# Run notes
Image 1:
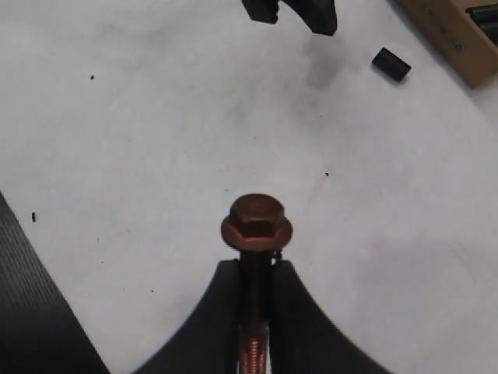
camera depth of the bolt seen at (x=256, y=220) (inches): 4
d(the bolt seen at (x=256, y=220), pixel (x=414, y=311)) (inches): 12
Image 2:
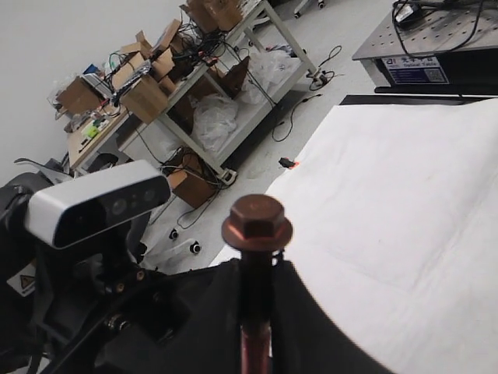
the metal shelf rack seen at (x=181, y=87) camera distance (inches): 95
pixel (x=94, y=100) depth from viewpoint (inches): 140
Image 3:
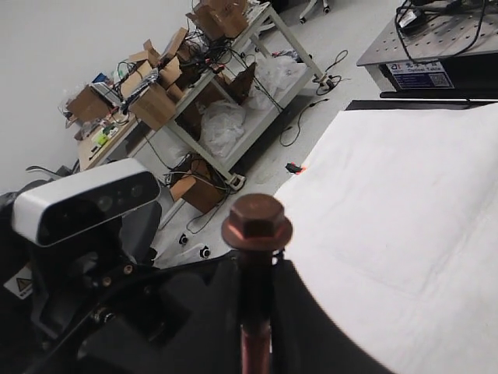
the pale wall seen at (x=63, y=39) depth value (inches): 139
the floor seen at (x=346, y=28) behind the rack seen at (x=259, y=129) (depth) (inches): 21
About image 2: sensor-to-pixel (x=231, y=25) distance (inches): 99
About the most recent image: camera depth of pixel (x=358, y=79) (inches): 100
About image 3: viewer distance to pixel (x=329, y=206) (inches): 26
